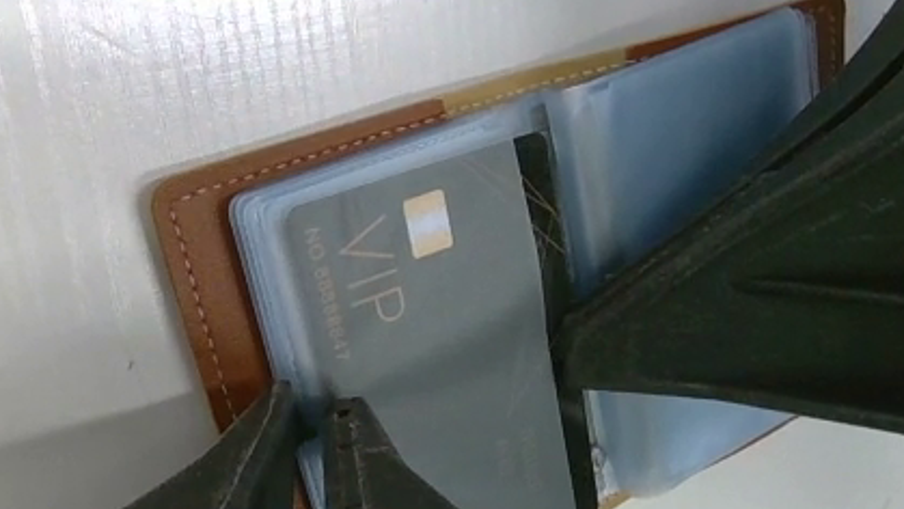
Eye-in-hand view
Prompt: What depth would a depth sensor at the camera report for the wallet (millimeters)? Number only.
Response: 143

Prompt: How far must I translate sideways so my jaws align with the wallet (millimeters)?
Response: 18 left

